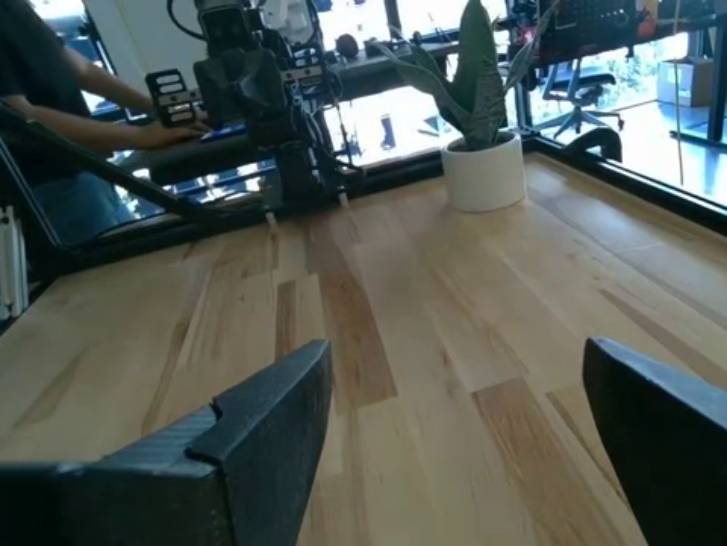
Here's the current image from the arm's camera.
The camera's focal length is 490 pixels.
* **lens-to-surface at column 438, row 211 distance:** 61.9 centimetres
* **measured depth of the surface at column 46, row 366:** 50.3 centimetres
* **which nearer the surface at column 695, row 446 vs the surface at column 258, row 223:** the surface at column 695, row 446
* **greater camera distance (the surface at column 356, row 425, the surface at column 726, row 241):** the surface at column 726, row 241
* **the surface at column 270, row 448 depth from viewpoint:** 7.3 centimetres
* **direct distance the surface at column 270, row 448–the surface at column 726, row 241:** 46.6 centimetres
